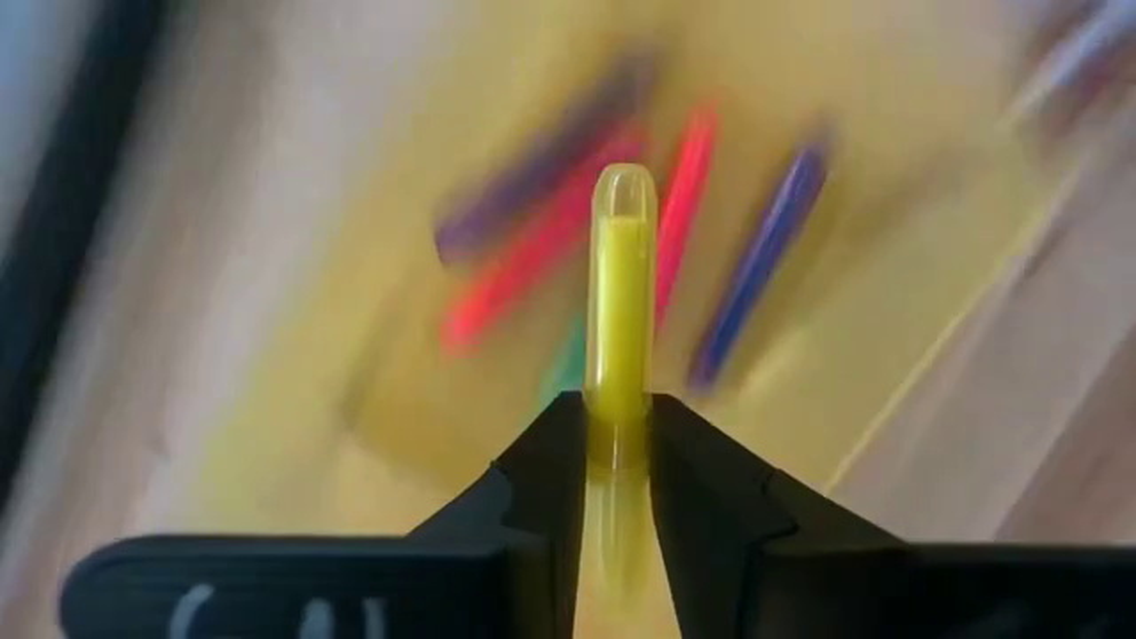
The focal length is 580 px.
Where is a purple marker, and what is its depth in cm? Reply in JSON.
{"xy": [799, 192], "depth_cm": 17.9}
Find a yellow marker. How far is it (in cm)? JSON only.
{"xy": [616, 236], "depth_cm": 9.7}
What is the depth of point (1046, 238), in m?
0.184
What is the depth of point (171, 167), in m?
0.176
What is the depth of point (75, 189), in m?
0.168
